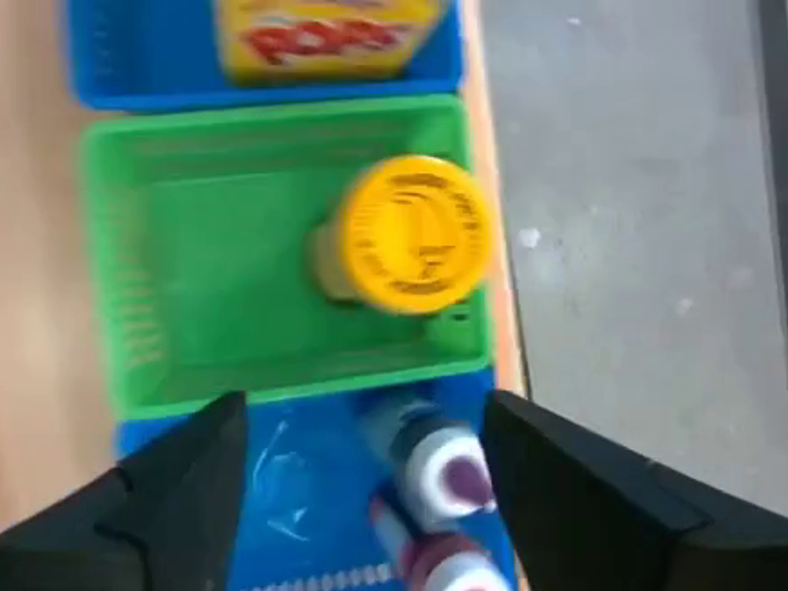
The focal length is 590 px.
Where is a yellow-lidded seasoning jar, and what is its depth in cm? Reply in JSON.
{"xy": [403, 243], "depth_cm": 18.0}
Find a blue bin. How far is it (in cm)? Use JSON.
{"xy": [141, 42], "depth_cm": 27.0}
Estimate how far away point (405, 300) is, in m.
0.18
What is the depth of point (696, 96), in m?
1.22
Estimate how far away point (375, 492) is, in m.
0.29
